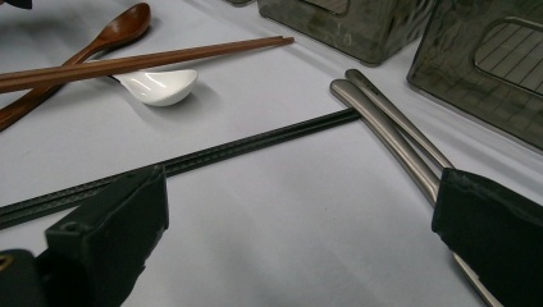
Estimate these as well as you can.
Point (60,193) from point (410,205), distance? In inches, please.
7.9 inches.
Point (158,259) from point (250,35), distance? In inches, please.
8.6 inches.
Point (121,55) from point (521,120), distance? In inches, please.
12.5 inches.
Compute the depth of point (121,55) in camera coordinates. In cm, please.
26.5 centimetres.
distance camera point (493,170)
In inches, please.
6.3 inches.
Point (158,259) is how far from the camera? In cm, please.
13.9 centimetres.
